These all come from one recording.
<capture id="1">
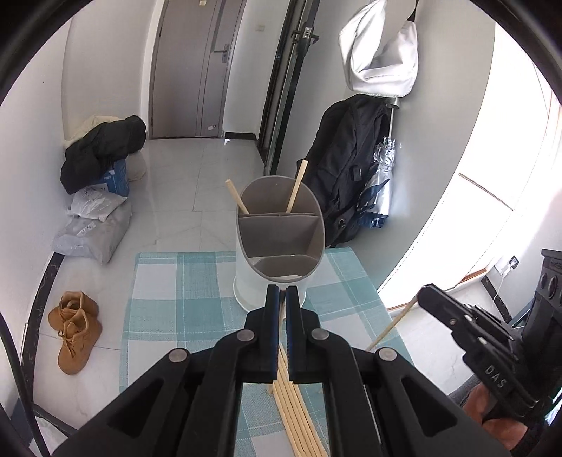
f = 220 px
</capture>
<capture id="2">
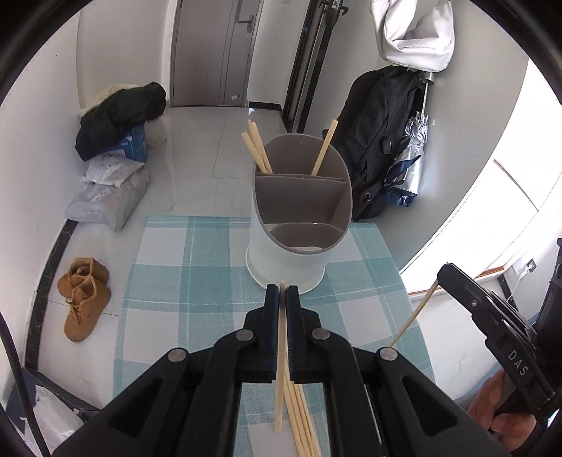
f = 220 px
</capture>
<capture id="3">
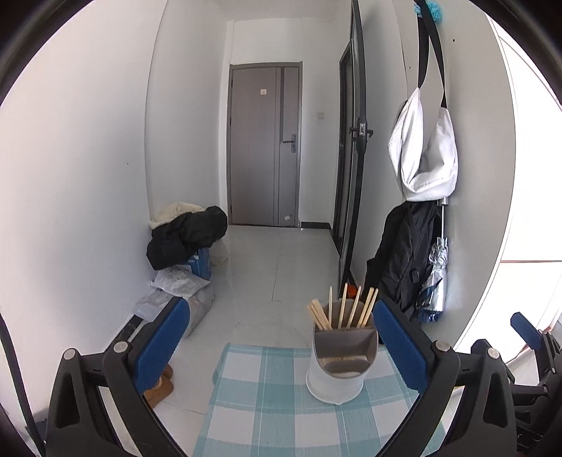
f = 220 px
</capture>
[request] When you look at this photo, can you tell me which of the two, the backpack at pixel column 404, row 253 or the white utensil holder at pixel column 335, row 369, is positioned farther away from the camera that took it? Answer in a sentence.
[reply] Between the backpack at pixel column 404, row 253 and the white utensil holder at pixel column 335, row 369, the greater distance from the camera belongs to the backpack.
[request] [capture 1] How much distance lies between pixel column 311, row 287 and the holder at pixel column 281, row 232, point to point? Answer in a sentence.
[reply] As the crow flies, pixel column 311, row 287 to the holder at pixel column 281, row 232 is 14.1 centimetres.
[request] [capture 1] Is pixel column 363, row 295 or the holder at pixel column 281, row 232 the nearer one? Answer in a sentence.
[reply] When pixel column 363, row 295 and the holder at pixel column 281, row 232 are compared by distance to the camera, the closer is the holder at pixel column 281, row 232.
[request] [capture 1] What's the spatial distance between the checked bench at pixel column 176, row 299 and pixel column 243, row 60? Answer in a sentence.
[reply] The segment joining the checked bench at pixel column 176, row 299 and pixel column 243, row 60 has a length of 230.4 centimetres.
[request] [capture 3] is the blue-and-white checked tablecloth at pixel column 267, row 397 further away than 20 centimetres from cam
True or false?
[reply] true
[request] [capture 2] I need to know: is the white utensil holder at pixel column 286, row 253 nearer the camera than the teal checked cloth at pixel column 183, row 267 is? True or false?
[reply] true
